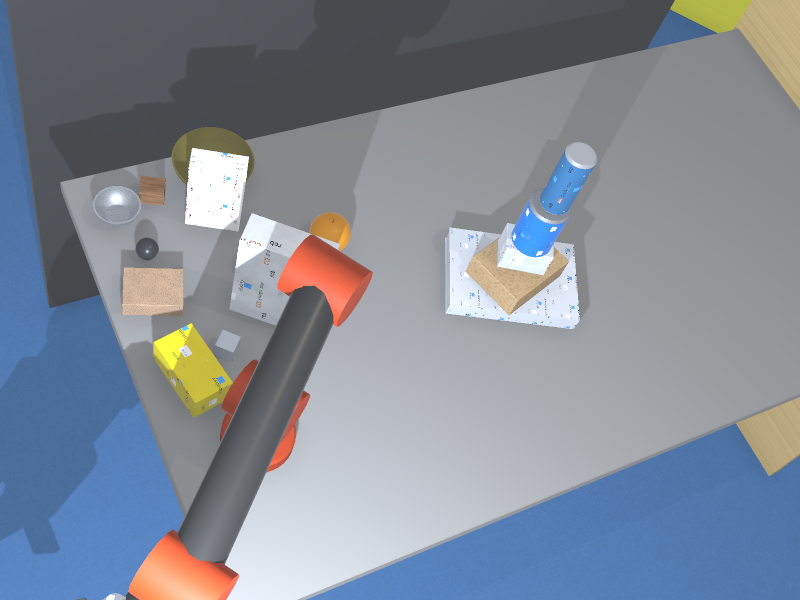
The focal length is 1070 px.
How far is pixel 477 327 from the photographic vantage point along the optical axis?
1931 mm

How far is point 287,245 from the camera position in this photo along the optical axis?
1.67m

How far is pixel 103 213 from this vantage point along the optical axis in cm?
188.2

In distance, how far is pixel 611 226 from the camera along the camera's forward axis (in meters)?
2.12

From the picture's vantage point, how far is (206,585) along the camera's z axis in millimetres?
1272

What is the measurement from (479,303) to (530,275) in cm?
10.4

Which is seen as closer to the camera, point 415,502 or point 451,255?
point 415,502

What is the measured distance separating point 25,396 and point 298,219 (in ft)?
3.20

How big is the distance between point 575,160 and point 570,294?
37.5 cm

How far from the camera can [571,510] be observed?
267.8cm

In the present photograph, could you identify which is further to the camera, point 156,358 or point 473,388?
point 473,388

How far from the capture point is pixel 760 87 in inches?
95.19

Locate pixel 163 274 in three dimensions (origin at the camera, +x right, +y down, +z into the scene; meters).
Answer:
(-0.401, -0.043, 1.811)

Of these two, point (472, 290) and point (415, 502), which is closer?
point (415, 502)

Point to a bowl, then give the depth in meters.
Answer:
(117, 206), 1.897 meters

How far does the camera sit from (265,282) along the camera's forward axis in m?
1.74

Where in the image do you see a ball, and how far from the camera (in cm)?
(147, 248), 182.8 cm

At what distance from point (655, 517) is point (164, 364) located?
4.915 feet

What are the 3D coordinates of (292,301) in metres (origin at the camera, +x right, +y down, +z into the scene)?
(-0.146, 0.002, 1.446)
